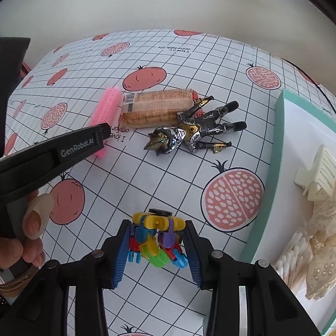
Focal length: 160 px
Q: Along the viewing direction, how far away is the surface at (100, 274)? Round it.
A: about 6 cm
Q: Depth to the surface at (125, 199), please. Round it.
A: about 18 cm
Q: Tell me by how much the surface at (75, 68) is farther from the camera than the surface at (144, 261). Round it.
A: about 19 cm
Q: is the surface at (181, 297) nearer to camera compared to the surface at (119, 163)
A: yes
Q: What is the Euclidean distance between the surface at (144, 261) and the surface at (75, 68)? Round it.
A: about 50 cm
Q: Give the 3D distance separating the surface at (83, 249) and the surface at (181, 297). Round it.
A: about 13 cm
